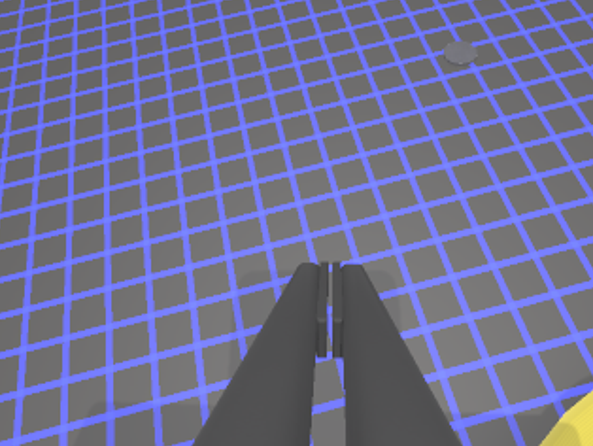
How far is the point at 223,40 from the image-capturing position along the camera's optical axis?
352 mm

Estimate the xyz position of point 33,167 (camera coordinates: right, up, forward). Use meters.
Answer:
(-0.151, 0.033, 0.319)

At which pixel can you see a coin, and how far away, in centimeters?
(459,53), 31.6 centimeters

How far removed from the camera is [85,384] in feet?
0.824

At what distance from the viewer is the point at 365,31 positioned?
1.114 feet

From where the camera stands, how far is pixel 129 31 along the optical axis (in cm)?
37.0

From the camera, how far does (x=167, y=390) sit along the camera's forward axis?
0.245m

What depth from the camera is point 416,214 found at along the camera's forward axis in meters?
0.270

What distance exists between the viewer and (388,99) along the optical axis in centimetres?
30.9

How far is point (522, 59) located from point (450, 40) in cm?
4.4

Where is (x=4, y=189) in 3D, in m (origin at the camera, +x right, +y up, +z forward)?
(-0.163, 0.020, 0.314)

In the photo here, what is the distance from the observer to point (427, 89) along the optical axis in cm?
30.9
